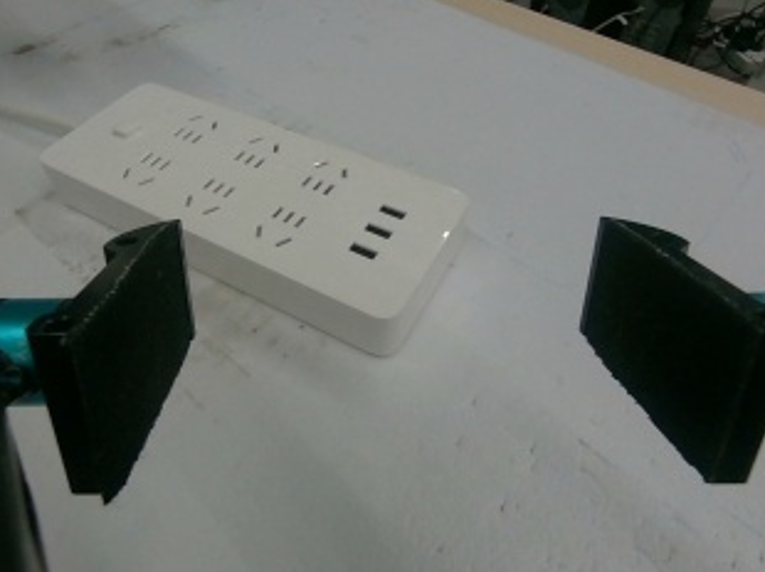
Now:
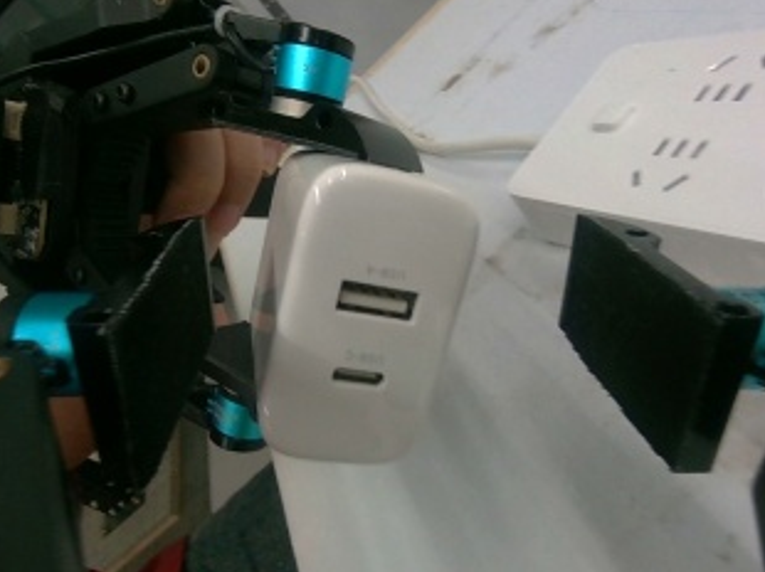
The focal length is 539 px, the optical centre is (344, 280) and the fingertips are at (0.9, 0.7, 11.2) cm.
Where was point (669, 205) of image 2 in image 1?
[139, 195]
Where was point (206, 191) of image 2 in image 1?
out of view
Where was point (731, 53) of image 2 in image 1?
[201, 113]
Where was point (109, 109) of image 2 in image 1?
out of view
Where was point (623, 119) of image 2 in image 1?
[132, 132]
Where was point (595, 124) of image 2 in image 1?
[115, 130]
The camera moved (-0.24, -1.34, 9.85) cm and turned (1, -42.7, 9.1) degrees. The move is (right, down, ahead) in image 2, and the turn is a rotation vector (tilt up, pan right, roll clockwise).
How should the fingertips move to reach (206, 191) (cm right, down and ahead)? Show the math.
Same point in image 1: out of view, so can't triangulate
Depth ≈ 17.1 cm
Right of the camera = (x − centre x) × depth / focal length = (206 − 344) × 17.1 / 539 = -4.4 cm
Down from the camera = (y − centre y) × depth / focal length = (191 − 280) × 17.1 / 539 = -2.8 cm
From the fingertips = (right, down, depth) − fingertips = (-4.4, -2.8, 17.1) − (0.9, 0.7, 11.2) = (-5.3, -3.5, 5.9) cm
Between the fingers? no
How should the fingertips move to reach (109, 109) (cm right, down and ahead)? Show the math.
Same point in image 1: out of view, so can't triangulate
Depth ≈ 13.3 cm
Right of the camera = (x − centre x) × depth / focal length = (109 − 344) × 13.3 / 539 = -5.8 cm
Down from the camera = (y − centre y) × depth / focal length = (109 − 280) × 13.3 / 539 = -4.2 cm
From the fingertips = (right, down, depth) − fingertips = (-5.8, -4.2, 13.3) − (0.9, 0.7, 11.2) = (-6.7, -4.9, 2.1) cm
Between the fingers? no
